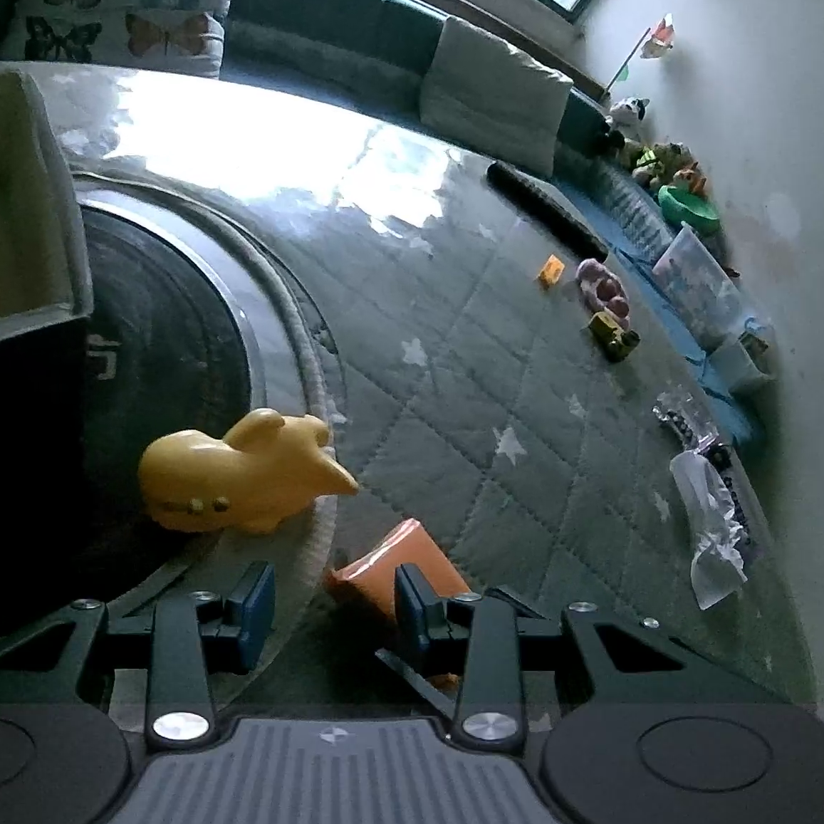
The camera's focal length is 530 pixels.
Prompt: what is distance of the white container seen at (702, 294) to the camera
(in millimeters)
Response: 1432 millimeters

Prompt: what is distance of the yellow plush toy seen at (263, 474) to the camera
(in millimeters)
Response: 167 millimeters

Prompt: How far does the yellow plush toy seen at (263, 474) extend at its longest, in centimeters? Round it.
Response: 6 centimeters

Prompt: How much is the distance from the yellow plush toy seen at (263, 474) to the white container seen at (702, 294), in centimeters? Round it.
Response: 187 centimeters

